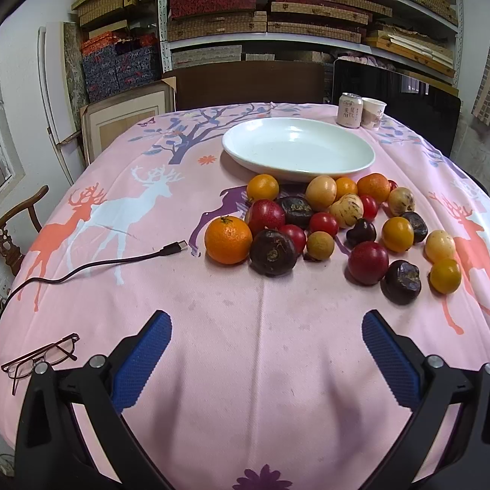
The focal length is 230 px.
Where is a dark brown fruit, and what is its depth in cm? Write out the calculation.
Position in the image: (272, 252)
Edge pixels: (251, 246), (296, 260)
Span in the image = √((296 - 251)² + (260 - 246)²) = 47 px
True span ≈ 4.1 cm
Distance = focal length · true span / span in the image = 230 · 4.1 / 47 = 20.1 cm
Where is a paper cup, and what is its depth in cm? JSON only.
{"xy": [373, 111], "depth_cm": 48.7}
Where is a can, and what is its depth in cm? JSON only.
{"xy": [349, 103], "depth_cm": 47.4}
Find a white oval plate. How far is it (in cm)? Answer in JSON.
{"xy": [289, 148], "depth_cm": 38.6}
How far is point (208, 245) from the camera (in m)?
0.205
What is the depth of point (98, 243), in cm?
23.1
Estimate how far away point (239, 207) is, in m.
0.280
